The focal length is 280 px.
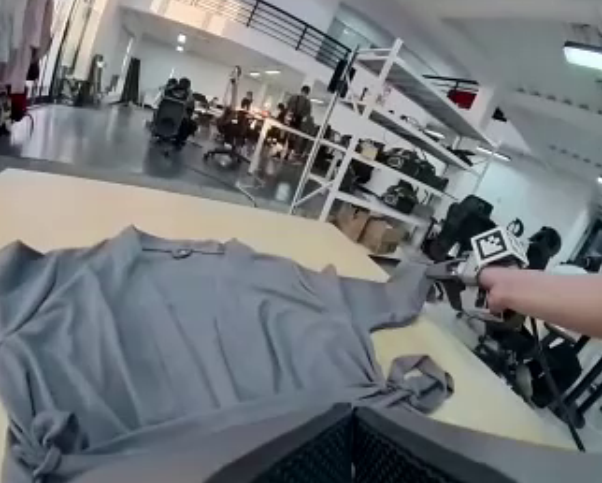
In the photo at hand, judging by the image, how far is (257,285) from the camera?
47.8cm

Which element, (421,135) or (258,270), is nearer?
(258,270)

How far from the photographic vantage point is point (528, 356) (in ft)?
4.36

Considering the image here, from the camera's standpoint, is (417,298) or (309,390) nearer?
(309,390)

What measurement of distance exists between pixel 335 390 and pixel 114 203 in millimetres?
608

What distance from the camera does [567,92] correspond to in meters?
2.33

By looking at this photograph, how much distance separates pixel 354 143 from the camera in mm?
2212

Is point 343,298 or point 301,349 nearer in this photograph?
point 301,349

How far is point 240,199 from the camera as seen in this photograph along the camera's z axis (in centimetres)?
275.3

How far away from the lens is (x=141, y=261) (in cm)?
42.6

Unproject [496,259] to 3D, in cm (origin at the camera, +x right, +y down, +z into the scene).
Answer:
(33.6, 2.5, 41.6)

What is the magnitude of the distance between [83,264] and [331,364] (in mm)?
370

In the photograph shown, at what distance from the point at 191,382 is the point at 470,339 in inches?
102.87

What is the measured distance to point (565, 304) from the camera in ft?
0.94

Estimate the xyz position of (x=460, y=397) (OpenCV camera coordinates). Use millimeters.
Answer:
(256, 254, 370)

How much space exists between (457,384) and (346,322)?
0.23 metres

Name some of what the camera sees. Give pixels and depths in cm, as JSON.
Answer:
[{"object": "robe", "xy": [186, 341], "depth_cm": 31.8}]

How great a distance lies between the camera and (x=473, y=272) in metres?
0.44
